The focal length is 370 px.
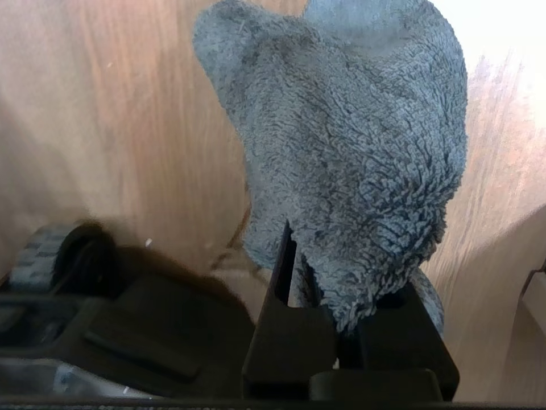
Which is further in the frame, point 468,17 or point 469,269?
point 469,269

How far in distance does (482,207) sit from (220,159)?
0.36 meters

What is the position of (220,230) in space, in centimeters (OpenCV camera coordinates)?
(-7.7, 3.6, 53.5)

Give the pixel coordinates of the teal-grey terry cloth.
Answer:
(356,142)

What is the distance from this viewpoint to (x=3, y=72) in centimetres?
44.3

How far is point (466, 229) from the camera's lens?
0.50 m

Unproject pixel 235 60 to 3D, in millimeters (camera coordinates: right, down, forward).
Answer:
(-14, -53, 136)

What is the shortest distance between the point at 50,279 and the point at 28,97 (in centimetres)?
22.0

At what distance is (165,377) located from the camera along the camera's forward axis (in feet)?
1.18

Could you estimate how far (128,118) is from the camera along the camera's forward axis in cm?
45.9

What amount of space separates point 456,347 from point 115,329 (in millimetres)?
557

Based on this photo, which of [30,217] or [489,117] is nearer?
[489,117]

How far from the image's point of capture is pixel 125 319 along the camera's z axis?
382 mm

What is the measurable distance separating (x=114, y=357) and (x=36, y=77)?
331 millimetres

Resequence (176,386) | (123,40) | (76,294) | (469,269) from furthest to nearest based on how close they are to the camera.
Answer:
(469,269) → (76,294) → (123,40) → (176,386)

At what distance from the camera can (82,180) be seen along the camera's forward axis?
509 mm

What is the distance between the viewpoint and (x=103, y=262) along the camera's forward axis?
1.721 ft

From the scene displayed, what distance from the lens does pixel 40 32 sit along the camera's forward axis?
0.42 metres
